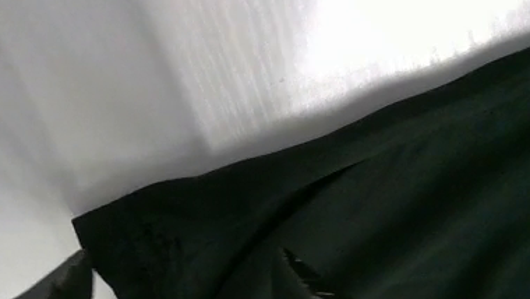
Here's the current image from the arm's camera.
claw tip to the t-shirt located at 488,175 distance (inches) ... 3.6
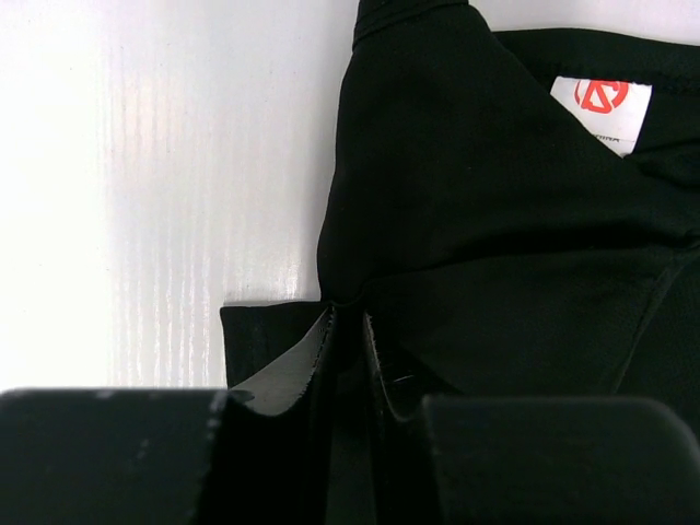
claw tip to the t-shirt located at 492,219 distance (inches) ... 2.2
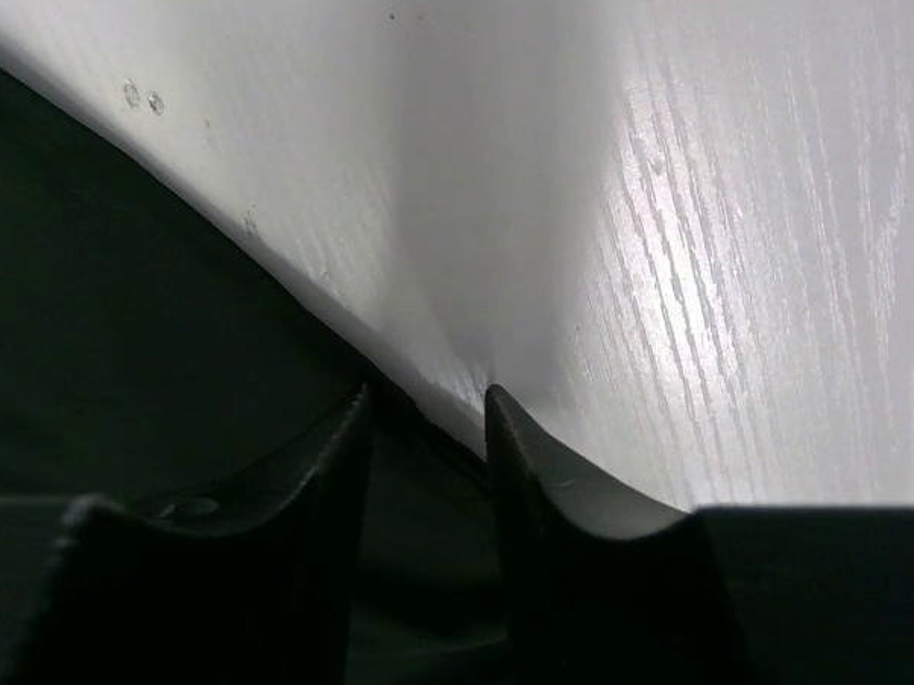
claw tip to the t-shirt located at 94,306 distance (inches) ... 3.6
